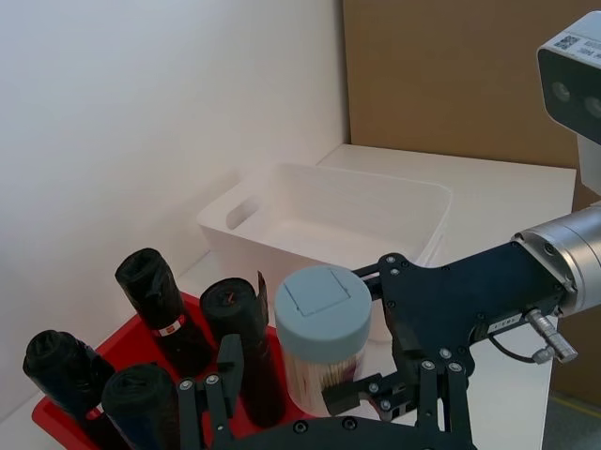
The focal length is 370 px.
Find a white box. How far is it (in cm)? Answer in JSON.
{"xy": [293, 217], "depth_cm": 63.8}
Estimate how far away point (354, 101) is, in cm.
86.5
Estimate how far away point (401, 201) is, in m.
0.52
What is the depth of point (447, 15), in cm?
67.9
